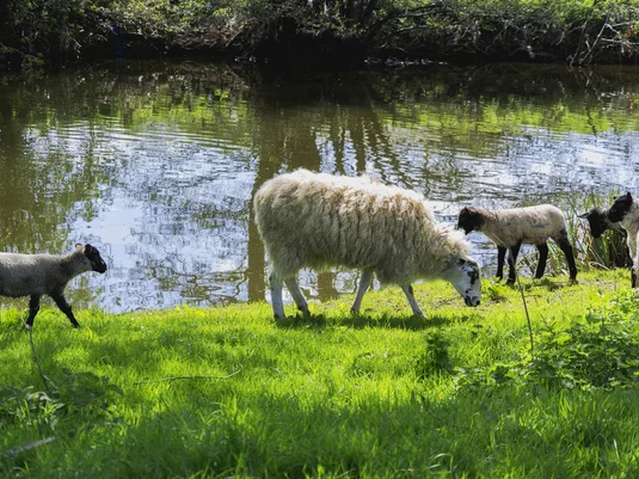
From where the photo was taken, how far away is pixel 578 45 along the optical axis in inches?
3057

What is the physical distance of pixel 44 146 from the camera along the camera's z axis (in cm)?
3827

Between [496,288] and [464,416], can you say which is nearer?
[464,416]

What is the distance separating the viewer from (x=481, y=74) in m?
74.2

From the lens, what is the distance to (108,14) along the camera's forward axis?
70.1 meters

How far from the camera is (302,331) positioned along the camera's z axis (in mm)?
15601

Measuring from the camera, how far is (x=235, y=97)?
55838mm

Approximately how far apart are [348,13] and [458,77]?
7.72 metres

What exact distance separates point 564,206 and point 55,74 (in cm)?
3869

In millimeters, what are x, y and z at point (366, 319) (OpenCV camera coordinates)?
(520, 893, 17157)

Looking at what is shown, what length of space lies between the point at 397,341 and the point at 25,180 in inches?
751

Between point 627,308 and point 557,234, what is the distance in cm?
893

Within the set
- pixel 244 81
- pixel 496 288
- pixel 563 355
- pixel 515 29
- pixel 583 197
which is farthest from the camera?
pixel 515 29

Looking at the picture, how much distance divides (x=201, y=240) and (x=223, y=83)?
1460 inches

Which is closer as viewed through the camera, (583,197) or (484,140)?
(583,197)

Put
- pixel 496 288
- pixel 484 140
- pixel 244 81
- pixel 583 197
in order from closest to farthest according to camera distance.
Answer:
pixel 496 288, pixel 583 197, pixel 484 140, pixel 244 81

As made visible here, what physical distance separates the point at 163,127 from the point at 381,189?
26426mm

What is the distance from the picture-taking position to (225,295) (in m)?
23.5

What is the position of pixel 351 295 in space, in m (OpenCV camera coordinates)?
(0.49, 0.85, 23.33)

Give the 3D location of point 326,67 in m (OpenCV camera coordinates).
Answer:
(0.35, -8.33, 74.44)

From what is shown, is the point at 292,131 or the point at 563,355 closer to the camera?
the point at 563,355

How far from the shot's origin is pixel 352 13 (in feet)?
219

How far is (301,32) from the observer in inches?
2768
